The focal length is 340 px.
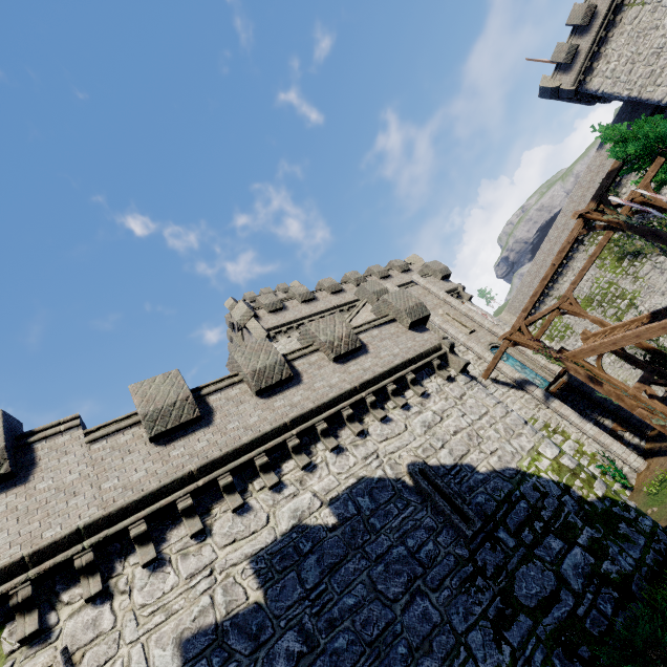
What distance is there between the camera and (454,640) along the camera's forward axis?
6.94 meters

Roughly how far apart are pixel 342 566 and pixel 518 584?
418cm

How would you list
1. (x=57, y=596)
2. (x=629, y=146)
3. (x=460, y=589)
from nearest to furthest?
(x=57, y=596) → (x=460, y=589) → (x=629, y=146)

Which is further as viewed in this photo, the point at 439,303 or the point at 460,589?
the point at 439,303

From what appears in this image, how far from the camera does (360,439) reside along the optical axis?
10262 mm

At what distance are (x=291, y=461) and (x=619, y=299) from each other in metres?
41.9

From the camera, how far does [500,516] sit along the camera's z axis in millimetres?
9056

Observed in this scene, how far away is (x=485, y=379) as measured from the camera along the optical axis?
19076mm

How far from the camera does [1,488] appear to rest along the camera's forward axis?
7.43m

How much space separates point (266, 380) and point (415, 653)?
285 inches

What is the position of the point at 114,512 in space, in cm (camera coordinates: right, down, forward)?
(-482, 394, 738)

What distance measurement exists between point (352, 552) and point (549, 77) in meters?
43.3

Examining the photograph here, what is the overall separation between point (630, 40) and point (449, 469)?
39216 mm

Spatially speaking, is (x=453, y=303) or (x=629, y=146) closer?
(x=629, y=146)

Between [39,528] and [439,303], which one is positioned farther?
[439,303]

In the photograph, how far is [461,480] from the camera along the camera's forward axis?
382 inches

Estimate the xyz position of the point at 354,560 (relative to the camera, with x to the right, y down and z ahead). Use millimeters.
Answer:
(498, 5260, 7786)

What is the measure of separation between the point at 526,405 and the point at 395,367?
10.3 metres

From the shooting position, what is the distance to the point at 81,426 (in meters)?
8.79

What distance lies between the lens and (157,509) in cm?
766

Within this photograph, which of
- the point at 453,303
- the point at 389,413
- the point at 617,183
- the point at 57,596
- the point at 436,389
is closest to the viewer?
the point at 57,596

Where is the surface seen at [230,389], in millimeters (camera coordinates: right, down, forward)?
(-3206, 1735, 10405)

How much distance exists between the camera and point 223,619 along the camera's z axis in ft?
21.9
